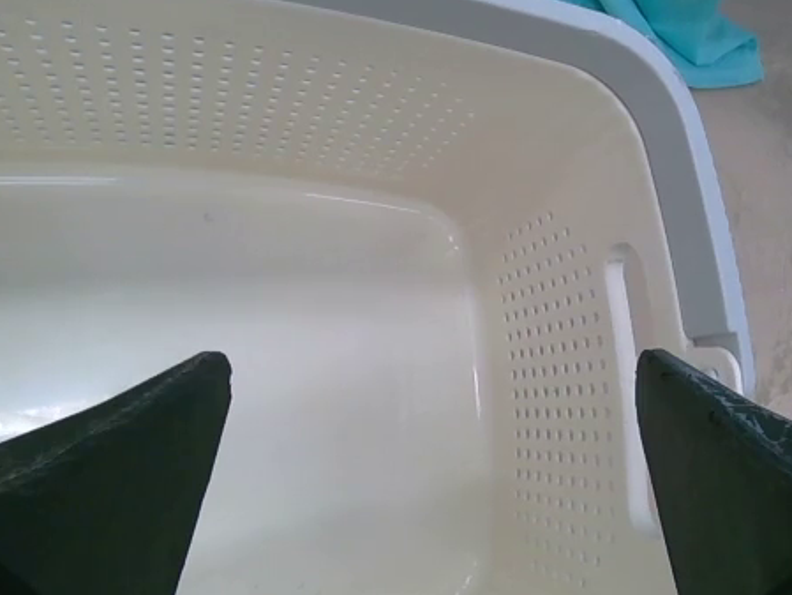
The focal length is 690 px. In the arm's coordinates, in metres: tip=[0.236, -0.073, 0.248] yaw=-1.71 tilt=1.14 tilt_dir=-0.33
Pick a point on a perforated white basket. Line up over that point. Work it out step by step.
Perforated white basket: at (415, 189)
Spot straight below the gripper: (283, 409)
Gap right in the picture ≈ 0.063 m
Gap up in the picture ≈ 0.121 m
Picture right, in the arm's axes = (cos(yaw), sin(yaw)) = (cos(-1.71), sin(-1.71)) = (-0.139, -0.990)
Picture up, in the arm's axes = (-sin(yaw), cos(yaw)) = (0.990, -0.139)
Move = gap right · picture right + gap up · picture up = 0.063 · (-0.139, -0.990) + 0.121 · (0.990, -0.139) = (0.111, -0.079) m
Goal = tip + move = (0.236, -0.073) + (0.111, -0.079) = (0.347, -0.152) m
Distance to move = √(0.111² + (-0.079)²) = 0.136 m
Lined up to begin with (within 0.02 m)? 0.136 ≥ 0.02, so no
